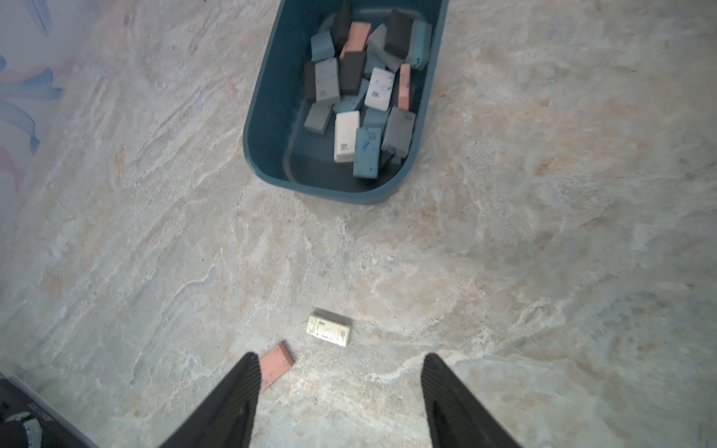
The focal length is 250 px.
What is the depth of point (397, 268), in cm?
25.0
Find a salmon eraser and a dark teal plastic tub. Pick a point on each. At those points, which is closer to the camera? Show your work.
Salmon eraser: at (404, 83), depth ≈ 24.8 cm
Dark teal plastic tub: at (289, 154), depth ≈ 29.5 cm
Depths: 24.8 < 29.5
Closer to the camera: salmon eraser
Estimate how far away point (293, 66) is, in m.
0.288
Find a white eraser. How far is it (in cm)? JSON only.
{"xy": [382, 77], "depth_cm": 27.1}
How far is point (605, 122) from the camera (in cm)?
23.0
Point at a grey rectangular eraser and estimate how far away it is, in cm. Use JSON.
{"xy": [402, 118], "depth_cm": 24.7}
